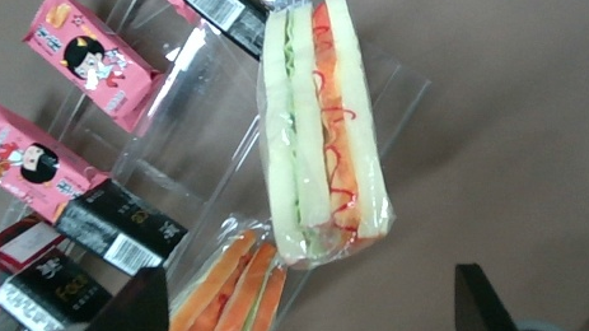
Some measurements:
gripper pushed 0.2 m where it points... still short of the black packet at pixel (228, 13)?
No.
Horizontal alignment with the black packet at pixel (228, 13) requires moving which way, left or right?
Left.
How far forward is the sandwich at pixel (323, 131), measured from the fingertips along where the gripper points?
~8.0 cm.
